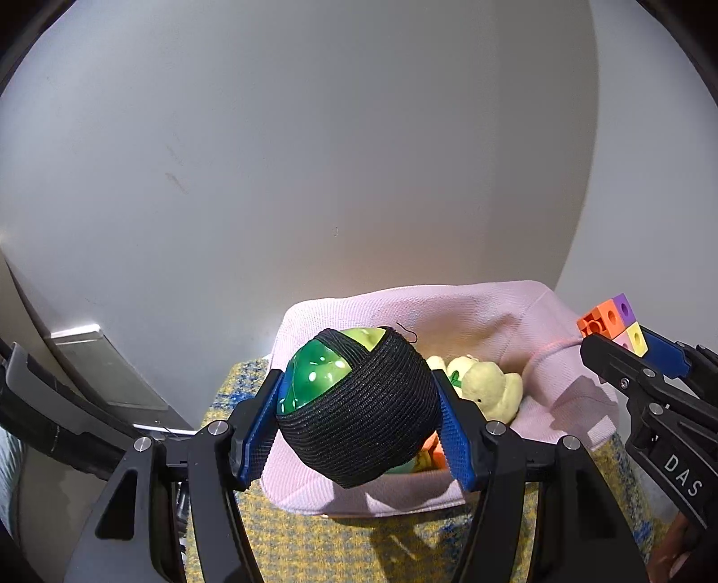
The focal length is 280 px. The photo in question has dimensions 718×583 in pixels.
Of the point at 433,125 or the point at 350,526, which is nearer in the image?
the point at 350,526

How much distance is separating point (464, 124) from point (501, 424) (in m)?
0.306

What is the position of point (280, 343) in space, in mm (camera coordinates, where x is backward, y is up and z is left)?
(-242, -36, 67)

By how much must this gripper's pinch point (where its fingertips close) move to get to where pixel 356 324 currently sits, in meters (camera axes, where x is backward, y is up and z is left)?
(-0.130, 0.015, -0.002)

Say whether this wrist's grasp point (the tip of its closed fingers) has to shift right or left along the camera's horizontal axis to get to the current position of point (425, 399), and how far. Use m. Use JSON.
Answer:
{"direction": "right", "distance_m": 0.023}

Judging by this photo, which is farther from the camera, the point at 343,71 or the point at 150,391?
the point at 150,391

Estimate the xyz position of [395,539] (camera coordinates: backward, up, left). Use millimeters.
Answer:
(-208, -247, -43)

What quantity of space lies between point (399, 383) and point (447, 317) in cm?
21.1

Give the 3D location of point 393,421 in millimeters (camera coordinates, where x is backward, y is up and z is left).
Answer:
(-77, -35, -12)

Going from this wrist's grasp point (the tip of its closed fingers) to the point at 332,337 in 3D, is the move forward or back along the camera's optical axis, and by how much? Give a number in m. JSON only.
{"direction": "back", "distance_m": 0.032}

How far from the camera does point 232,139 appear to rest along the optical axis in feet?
0.787

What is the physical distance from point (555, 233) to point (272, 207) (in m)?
0.419

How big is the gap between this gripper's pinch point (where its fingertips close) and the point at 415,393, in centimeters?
5.2

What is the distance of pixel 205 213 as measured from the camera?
29.2cm

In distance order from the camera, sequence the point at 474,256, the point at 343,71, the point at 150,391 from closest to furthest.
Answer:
1. the point at 343,71
2. the point at 474,256
3. the point at 150,391

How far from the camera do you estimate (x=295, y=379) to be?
9.0cm

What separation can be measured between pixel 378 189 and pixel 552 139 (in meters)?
0.255

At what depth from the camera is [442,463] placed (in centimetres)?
24.2

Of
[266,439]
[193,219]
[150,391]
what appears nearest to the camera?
[266,439]

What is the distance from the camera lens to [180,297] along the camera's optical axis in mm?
370

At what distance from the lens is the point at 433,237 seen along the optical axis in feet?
1.127

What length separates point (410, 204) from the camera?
0.311 meters

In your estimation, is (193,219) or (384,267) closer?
(193,219)

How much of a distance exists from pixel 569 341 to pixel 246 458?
0.269 meters

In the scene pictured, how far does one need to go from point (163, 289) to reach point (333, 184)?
0.996 ft

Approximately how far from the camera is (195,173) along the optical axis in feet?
0.843

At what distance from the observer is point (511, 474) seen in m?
0.051
